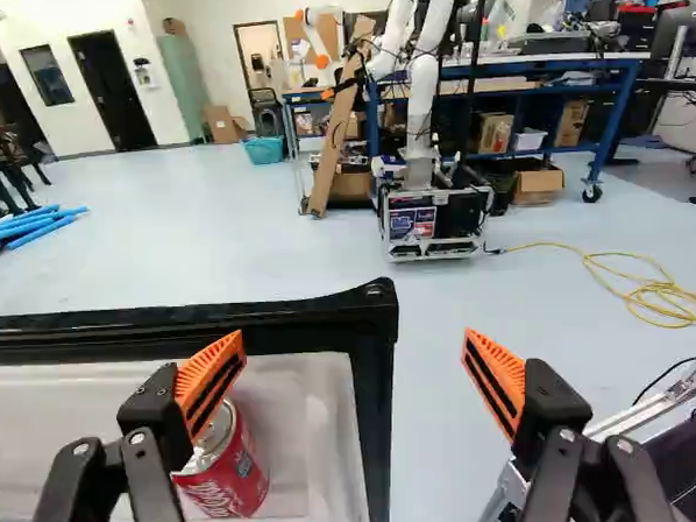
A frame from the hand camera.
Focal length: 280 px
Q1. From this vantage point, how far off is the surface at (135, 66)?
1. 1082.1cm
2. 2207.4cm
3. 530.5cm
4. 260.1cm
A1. 3

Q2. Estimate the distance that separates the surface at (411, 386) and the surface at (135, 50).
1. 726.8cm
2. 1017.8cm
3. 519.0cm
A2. 1

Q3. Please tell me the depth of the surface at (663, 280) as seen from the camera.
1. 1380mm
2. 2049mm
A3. 1

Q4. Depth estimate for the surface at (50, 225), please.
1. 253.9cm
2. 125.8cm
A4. 1

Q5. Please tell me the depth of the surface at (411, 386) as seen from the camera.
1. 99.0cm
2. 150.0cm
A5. 1

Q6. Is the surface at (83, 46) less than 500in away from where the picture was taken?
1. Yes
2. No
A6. 1

